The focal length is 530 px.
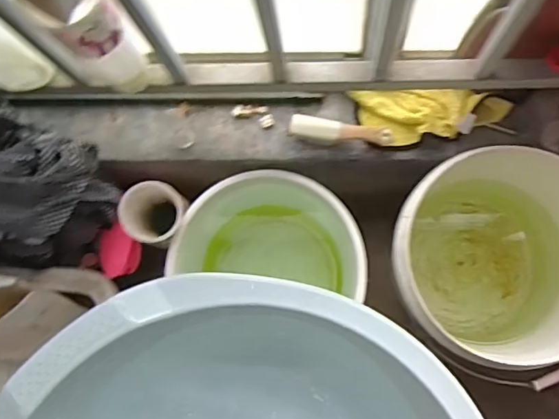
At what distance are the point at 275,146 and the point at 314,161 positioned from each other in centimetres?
6.5

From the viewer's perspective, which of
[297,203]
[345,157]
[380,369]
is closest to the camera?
[380,369]

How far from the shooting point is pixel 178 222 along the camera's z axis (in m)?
0.798

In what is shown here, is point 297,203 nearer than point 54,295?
No

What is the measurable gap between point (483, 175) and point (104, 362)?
789 mm

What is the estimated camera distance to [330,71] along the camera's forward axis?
685 mm

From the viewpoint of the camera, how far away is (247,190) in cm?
96.4

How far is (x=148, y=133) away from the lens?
0.855 meters

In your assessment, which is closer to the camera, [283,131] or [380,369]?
[380,369]

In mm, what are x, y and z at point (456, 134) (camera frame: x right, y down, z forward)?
(262, -111, 766)

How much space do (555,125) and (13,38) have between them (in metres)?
0.723

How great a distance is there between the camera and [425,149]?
780mm

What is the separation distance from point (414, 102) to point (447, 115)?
2.07 inches

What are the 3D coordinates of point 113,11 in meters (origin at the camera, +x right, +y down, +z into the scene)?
(-0.166, -0.200, 0.546)

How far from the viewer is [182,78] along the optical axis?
67.4cm

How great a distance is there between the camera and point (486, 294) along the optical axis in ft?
3.148

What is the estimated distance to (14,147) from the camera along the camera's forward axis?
688 mm

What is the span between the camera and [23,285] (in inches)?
30.95

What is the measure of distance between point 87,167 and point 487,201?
2.282 feet

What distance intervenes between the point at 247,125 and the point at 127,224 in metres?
0.233

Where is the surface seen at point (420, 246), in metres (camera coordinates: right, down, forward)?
(0.271, 0.071, 0.991)

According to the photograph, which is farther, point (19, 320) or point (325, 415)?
point (19, 320)

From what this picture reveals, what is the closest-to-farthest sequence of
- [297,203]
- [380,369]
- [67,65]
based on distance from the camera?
1. [380,369]
2. [67,65]
3. [297,203]
